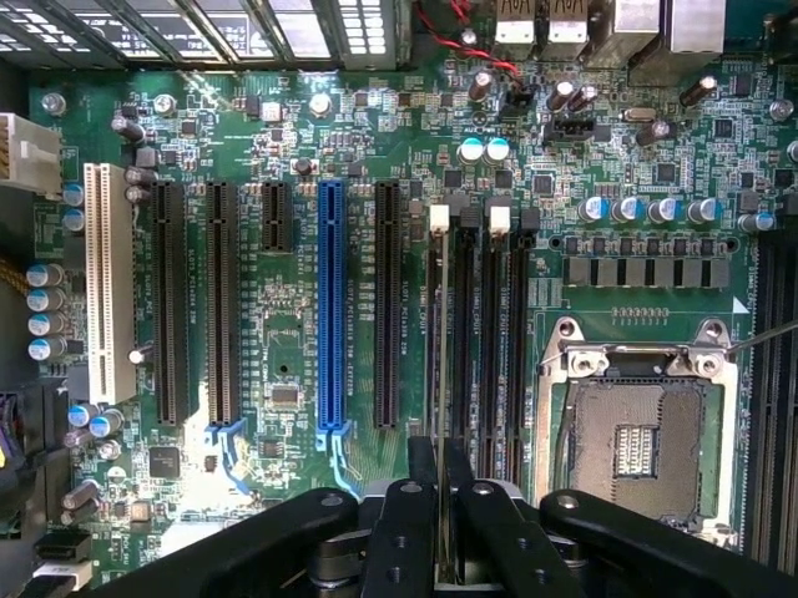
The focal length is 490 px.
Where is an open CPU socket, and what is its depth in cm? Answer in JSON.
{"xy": [636, 430], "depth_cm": 18.6}
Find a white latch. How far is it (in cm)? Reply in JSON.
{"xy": [439, 221], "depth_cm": 16.6}
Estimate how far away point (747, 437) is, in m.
0.187
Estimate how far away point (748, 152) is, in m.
0.181
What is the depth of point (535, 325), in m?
0.185
